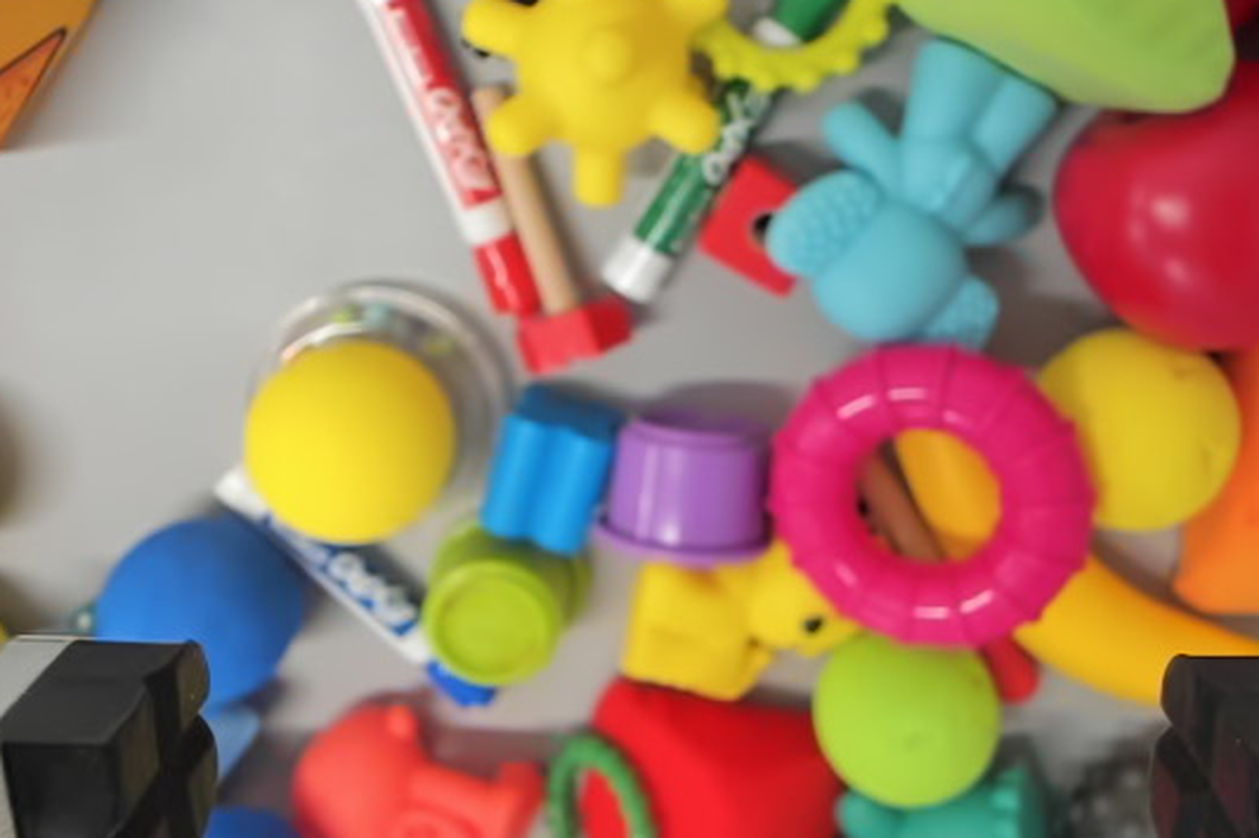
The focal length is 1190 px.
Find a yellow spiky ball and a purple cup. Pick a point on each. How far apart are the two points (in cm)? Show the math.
Yellow spiky ball: pixel (601, 55), depth ≈ 30.6 cm
Purple cup: pixel (688, 485), depth ≈ 36.6 cm
Gap across the image ≈ 11.8 cm
Depth gap = 36.6 − 30.6 = 6.0 cm
Straight-line distance = √(gap across the image² + depth gap²) = √(11.8² + 6.0²) = 13.2 cm
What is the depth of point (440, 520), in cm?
42.4
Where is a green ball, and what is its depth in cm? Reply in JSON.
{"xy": [905, 721], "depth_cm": 37.9}
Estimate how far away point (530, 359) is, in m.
0.384
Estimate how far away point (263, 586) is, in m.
0.391
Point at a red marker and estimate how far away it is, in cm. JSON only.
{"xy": [442, 121], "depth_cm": 36.5}
